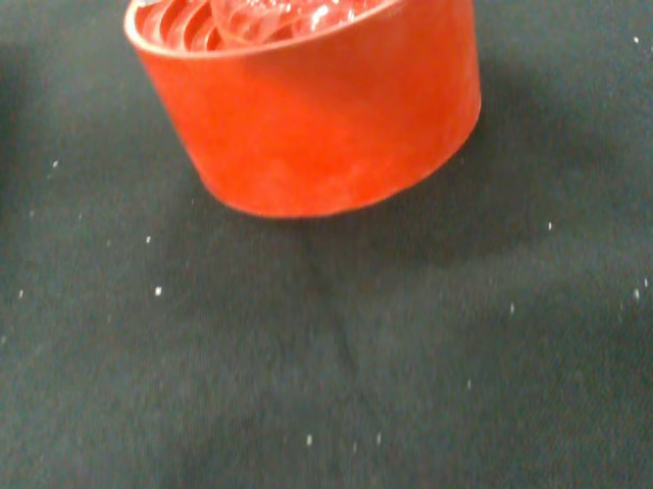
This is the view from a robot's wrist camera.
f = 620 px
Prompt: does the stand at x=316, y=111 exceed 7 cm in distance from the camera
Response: yep

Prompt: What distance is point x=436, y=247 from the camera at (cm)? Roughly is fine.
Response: 15

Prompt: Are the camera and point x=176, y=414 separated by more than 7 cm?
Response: yep

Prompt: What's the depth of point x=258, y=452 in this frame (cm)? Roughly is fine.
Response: 12

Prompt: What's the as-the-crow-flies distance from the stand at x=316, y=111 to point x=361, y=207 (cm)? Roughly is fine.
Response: 3

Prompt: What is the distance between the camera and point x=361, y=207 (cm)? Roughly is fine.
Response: 17

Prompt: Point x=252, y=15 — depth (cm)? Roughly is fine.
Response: 17

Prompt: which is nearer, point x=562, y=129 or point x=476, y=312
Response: point x=476, y=312

